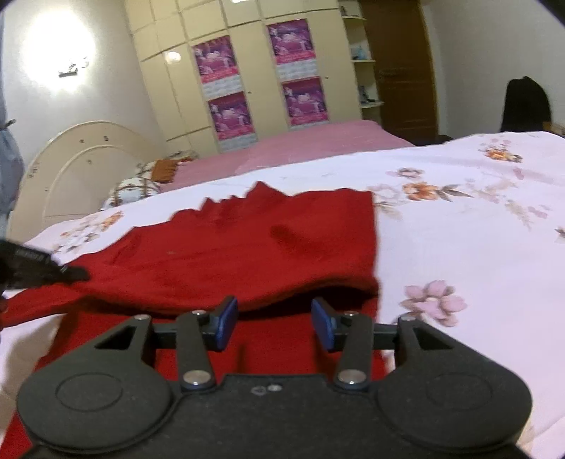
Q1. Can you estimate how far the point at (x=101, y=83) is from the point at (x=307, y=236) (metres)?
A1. ~2.316 m

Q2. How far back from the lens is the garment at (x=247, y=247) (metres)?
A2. ~0.282 m

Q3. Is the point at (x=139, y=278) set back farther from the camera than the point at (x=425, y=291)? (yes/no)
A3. Yes

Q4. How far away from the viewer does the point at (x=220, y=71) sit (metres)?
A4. ~2.113 m

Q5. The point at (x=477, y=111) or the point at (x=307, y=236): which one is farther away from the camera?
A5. The point at (x=477, y=111)

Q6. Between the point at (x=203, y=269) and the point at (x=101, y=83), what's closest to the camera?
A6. The point at (x=203, y=269)

